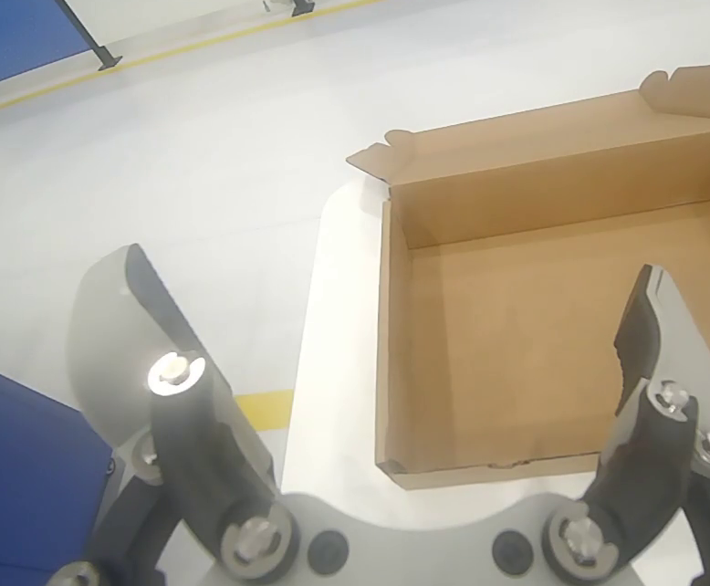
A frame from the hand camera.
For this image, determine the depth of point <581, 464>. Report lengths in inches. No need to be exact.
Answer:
9 in or so.
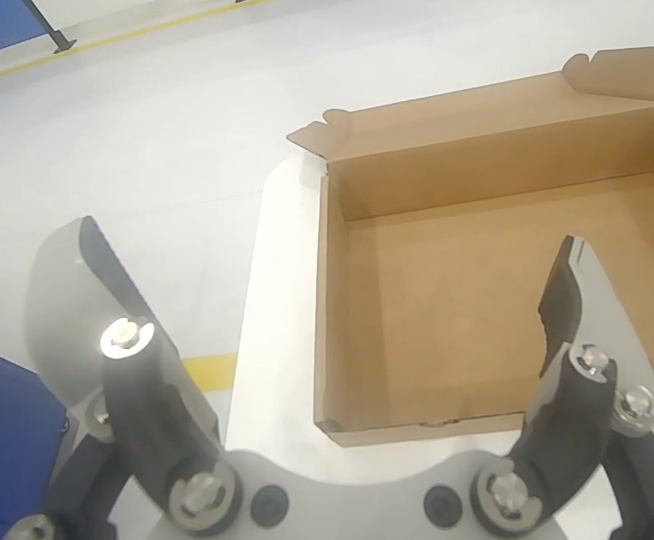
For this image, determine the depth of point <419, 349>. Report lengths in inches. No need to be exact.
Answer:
13 in or so.
